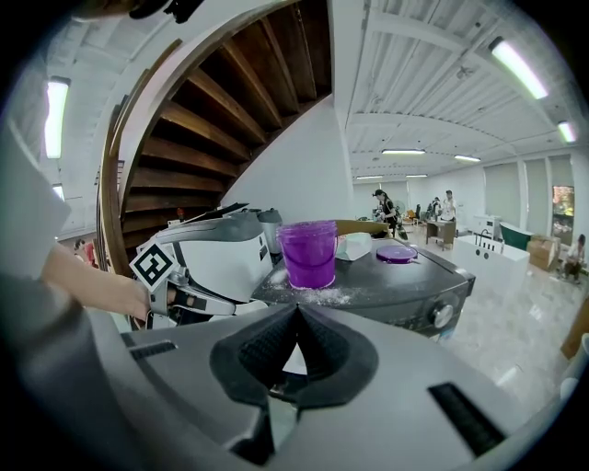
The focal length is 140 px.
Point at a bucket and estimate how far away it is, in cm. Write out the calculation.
Location: (308, 253)
Endpoints: (282, 254), (335, 254)
Apparent span = 335 - 282 = 53 px
Real span ≈ 13.6 cm
Distance = focal length * real span / apparent span = 140 * 13.6 / 53 = 35.9 cm
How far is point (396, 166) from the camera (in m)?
4.090
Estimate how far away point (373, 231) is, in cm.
119.5
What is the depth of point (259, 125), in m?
1.284
